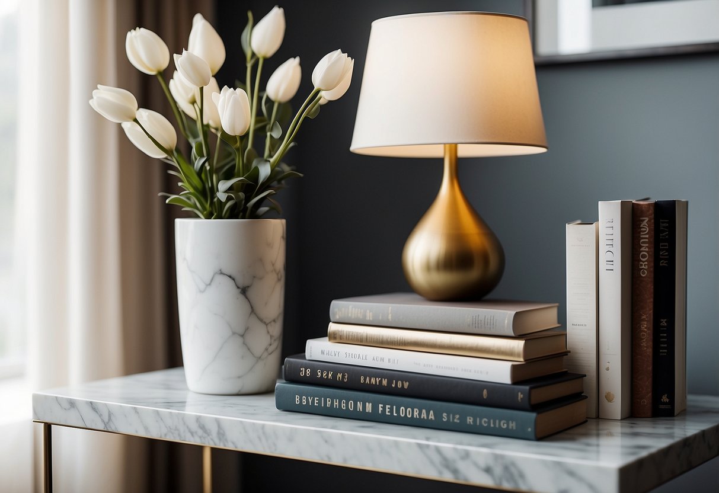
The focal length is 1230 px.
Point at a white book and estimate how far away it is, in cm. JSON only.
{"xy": [432, 363], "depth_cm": 124.6}
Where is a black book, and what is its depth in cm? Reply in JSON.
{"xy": [434, 384], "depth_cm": 122.7}
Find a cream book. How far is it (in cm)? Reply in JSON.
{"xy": [614, 308], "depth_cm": 128.3}
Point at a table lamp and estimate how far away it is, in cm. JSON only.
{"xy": [449, 121], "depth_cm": 126.4}
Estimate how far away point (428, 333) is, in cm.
126.5
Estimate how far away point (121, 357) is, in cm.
167.6
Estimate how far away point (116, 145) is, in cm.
166.1
